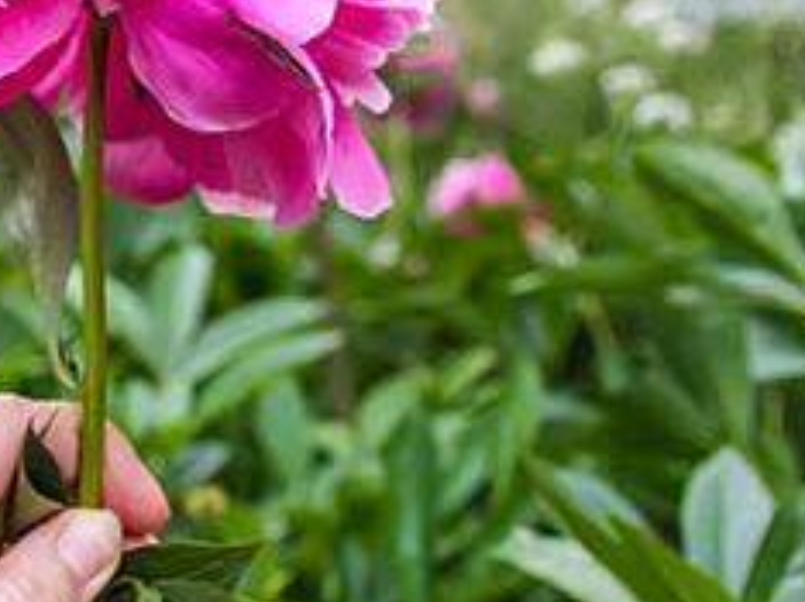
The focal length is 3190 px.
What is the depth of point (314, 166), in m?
0.675
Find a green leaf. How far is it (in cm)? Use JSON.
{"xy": [32, 204], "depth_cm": 68.5}
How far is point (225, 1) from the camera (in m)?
0.658
